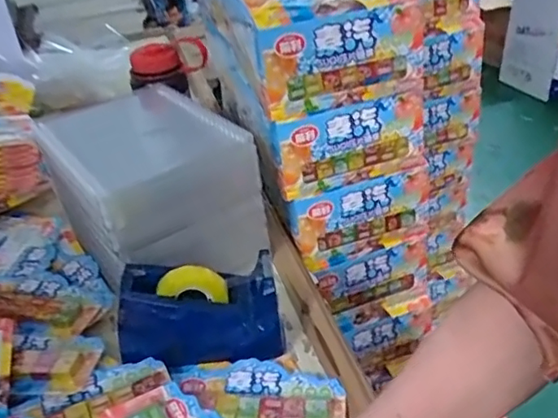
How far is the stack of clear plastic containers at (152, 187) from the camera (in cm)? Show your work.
Opposite edges: (159, 83), (215, 271)
Physical size ~ 19.4 cm
Size in pixels = sqrt((215 - 159)**2 + (271 - 83)**2) = 196 px
Focal length ~ 580 px
Distance from the camera = focal length * physical size / size in pixels = 580 * 19.4 / 196 = 57.4 cm
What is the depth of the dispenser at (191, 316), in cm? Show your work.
Opposite edges: (118, 323), (279, 305)
Physical size ~ 13.5 cm
Size in pixels = sqrt((279 - 118)**2 + (323 - 305)**2) = 162 px
Distance from the camera = focal length * physical size / size in pixels = 580 * 13.5 / 162 = 48.3 cm
